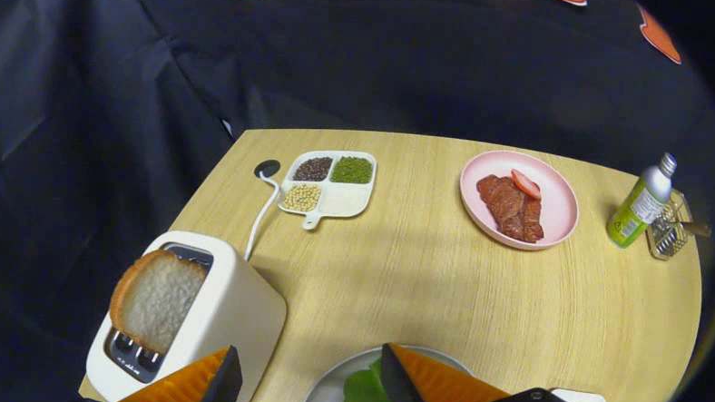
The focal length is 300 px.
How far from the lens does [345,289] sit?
1.222 feet

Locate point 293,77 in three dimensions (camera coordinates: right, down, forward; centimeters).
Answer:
(-15.5, -38.2, 72.0)

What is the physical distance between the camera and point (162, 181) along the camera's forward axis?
77.0cm

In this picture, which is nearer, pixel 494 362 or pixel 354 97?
pixel 494 362

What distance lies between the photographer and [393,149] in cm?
57.8

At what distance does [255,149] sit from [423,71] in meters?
0.42

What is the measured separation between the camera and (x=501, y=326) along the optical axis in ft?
1.01

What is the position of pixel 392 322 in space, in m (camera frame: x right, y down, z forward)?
(0.047, 0.167, 0.333)

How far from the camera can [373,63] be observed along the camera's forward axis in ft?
1.94

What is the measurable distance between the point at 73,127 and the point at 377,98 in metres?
0.81

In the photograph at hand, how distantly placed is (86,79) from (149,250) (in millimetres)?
722

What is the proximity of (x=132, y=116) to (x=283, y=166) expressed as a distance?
0.52 m

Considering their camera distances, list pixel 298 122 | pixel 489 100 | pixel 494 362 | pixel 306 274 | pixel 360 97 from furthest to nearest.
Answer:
pixel 298 122 → pixel 360 97 → pixel 489 100 → pixel 306 274 → pixel 494 362

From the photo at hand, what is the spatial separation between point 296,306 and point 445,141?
449mm

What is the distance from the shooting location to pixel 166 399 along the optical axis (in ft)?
0.22

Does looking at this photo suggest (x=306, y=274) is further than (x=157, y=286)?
Yes

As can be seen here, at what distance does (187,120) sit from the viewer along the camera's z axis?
76.3 cm

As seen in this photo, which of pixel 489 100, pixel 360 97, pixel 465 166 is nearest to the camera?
pixel 465 166

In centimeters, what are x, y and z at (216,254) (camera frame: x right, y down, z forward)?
(-12.3, 5.3, 23.7)

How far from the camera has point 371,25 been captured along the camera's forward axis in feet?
1.66

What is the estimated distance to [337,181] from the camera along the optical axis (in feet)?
1.66

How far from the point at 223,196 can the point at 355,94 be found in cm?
41.5

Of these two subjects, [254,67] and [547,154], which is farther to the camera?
[254,67]
